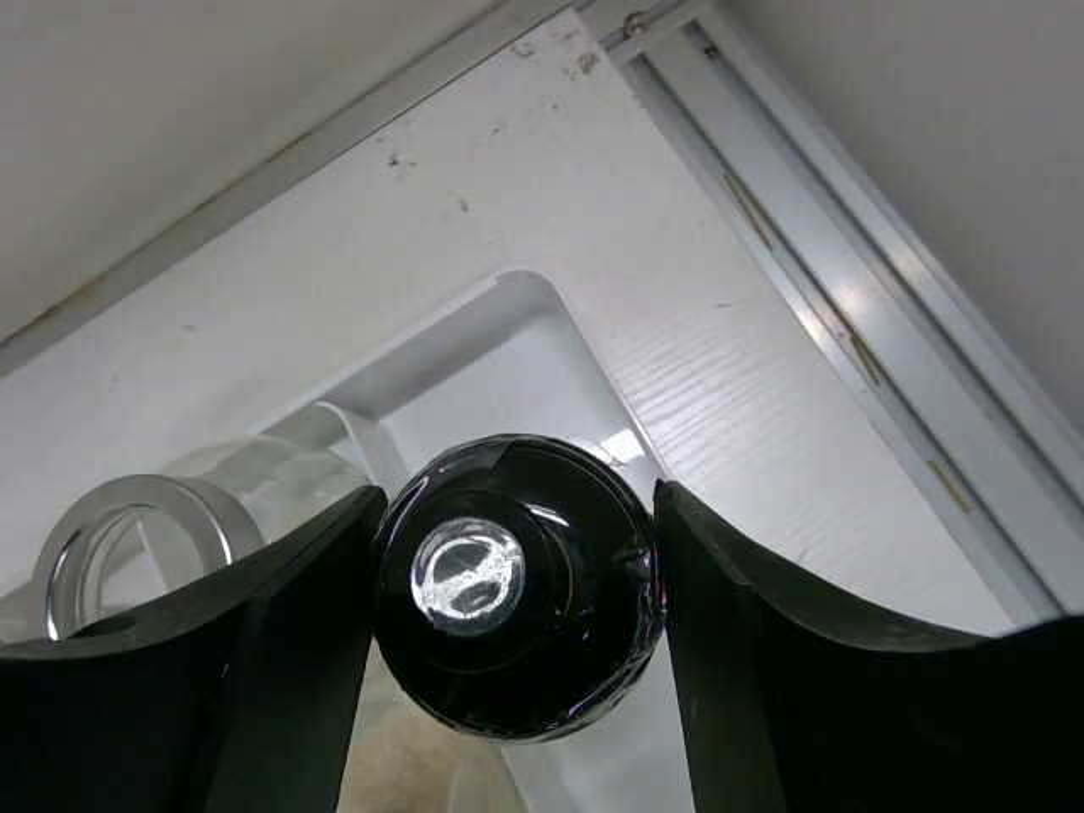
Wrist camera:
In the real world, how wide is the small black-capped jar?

Measured across, the small black-capped jar comes to 2.1 inches.

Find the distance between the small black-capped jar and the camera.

The small black-capped jar sits 4.4 inches from the camera.

